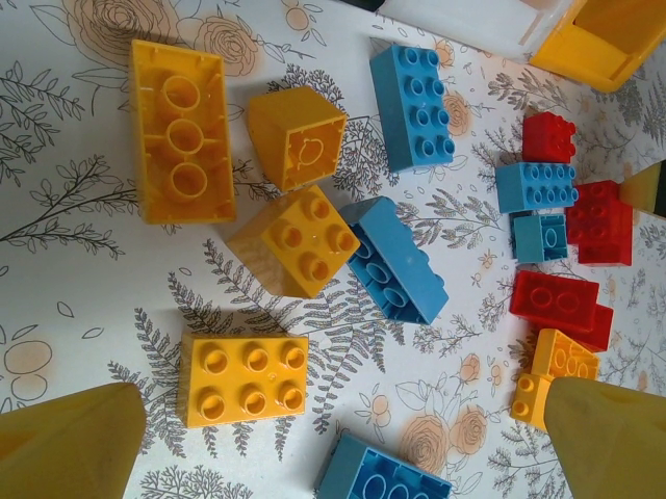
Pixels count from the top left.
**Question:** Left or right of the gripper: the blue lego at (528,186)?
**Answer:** right

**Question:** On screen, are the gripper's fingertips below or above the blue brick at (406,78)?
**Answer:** below

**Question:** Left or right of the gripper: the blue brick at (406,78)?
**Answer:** right

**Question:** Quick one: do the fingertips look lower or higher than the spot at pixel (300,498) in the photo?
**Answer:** higher

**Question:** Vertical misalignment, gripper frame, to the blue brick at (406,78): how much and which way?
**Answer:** up by 6.0 centimeters

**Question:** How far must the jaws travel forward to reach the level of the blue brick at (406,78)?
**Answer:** about 16.0 centimeters

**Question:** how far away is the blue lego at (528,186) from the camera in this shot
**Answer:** about 26.6 centimeters

